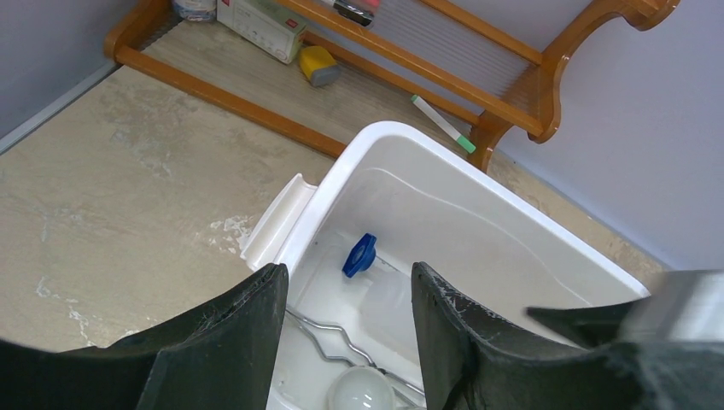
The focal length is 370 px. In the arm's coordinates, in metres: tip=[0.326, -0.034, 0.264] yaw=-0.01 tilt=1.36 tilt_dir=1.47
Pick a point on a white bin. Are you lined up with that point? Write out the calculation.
White bin: pixel (400, 191)
Going straight down, the gripper lands at: (255, 347)
Gap right in the picture ~ 0.098 m
Gap up in the picture ~ 0.131 m
Picture right, in the arm's axes = (cos(yaw), sin(yaw)) = (cos(-0.01), sin(-0.01)) = (1.000, -0.010)
Picture up, in the arm's axes = (-sin(yaw), cos(yaw)) = (0.010, 1.000)
Move = gap right * picture right + gap up * picture up = 0.098 * (1.000, -0.010) + 0.131 * (0.010, 1.000) = (0.099, 0.130) m
Target = tip + move = (0.326, -0.034) + (0.099, 0.130) = (0.425, 0.096) m
Distance to move = sqrt(0.099**2 + 0.130**2) = 0.163 m
Lined up (within 0.02 m)? 0.163 >= 0.02, so no
